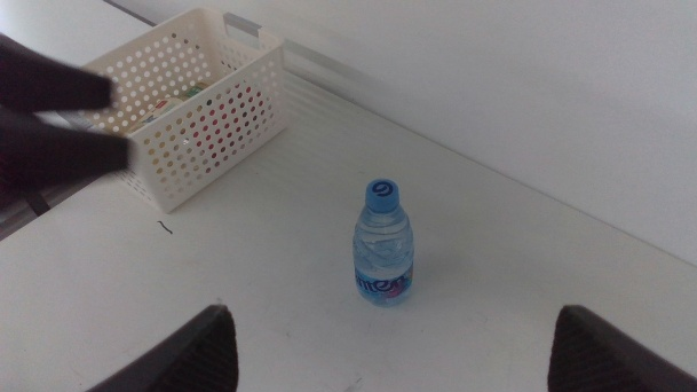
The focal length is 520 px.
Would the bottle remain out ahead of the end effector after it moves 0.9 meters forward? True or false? false
